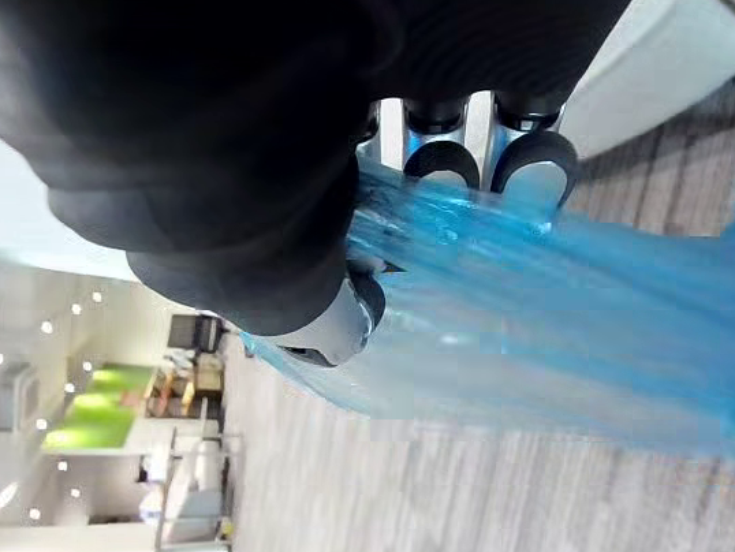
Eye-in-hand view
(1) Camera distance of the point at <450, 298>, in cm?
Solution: 13.9 cm
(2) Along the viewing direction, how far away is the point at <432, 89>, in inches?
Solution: 3.4 in
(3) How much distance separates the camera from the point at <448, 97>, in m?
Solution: 0.091 m
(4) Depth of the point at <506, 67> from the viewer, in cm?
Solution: 8.4 cm
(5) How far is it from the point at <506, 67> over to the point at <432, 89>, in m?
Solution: 0.014 m
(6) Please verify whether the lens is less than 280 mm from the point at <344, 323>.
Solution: Yes
